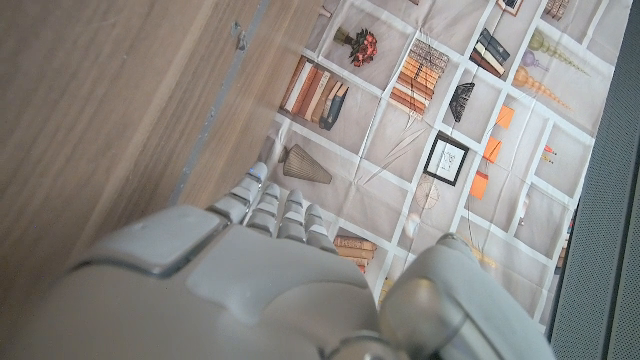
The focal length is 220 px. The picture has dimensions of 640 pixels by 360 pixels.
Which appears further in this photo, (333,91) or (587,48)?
(587,48)

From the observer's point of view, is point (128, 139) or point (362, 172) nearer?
point (128, 139)

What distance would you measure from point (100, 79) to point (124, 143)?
43 millimetres

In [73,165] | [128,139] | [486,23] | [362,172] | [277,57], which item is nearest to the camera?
[73,165]

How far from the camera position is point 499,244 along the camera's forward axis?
59.0cm

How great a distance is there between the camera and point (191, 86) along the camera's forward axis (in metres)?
0.196

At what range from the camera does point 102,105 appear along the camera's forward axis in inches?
5.05

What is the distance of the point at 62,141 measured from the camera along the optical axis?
0.116m

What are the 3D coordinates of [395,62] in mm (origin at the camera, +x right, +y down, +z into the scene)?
(187, -302, 577)

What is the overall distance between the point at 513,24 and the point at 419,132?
0.409 meters

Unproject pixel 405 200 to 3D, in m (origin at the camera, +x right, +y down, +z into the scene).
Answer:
(0.208, 0.029, 0.564)

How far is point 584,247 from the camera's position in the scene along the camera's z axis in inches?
41.99

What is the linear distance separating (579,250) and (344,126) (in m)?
1.365

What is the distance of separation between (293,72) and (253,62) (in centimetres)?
26.8

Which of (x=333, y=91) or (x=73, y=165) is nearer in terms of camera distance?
(x=73, y=165)

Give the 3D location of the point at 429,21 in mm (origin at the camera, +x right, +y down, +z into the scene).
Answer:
(283, -412, 594)

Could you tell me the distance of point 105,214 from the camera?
15.9 centimetres

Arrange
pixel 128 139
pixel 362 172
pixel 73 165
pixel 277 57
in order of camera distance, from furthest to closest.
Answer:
pixel 362 172, pixel 277 57, pixel 128 139, pixel 73 165

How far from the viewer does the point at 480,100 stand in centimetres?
60.0

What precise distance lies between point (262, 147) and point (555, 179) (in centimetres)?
79.5

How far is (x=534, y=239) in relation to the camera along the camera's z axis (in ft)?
1.975

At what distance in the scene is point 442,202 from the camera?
0.575 metres

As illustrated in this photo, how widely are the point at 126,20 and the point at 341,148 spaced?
45.3 centimetres
